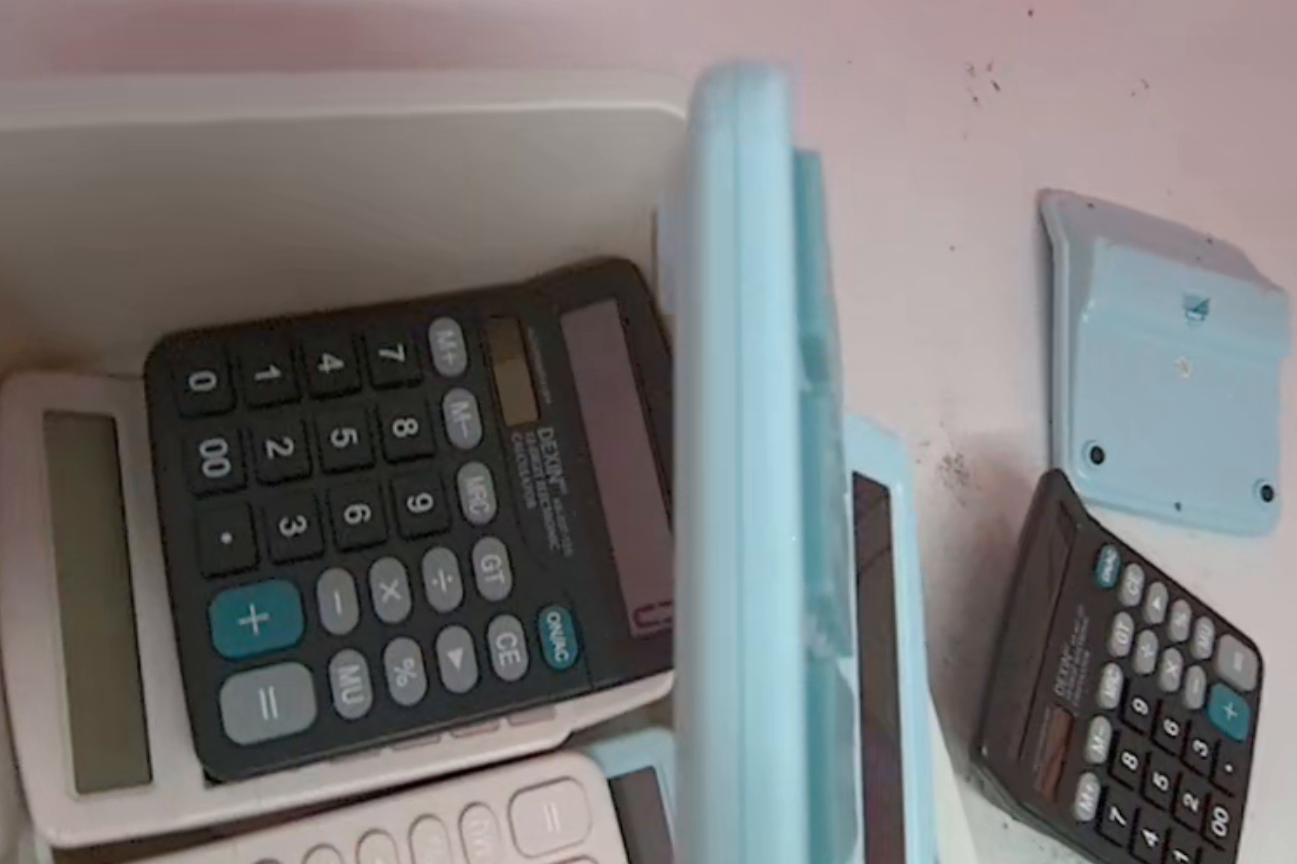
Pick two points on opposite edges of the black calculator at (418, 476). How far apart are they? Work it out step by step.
Physical size: about 11.6 cm
Opposite edges: (390, 303), (460, 723)
Size in pixels = sqrt((460 - 390)^2 + (723 - 303)^2) = 426 px
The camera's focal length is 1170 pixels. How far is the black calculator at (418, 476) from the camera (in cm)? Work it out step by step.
Depth = focal length * physical size / size in pixels = 1170 * 11.6 / 426 = 31.9 cm
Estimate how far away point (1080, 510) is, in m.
0.463
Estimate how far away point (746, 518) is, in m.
0.087
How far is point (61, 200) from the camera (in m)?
0.267
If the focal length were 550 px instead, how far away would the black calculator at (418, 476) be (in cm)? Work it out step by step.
Depth = focal length * physical size / size in pixels = 550 * 11.6 / 426 = 15.0 cm
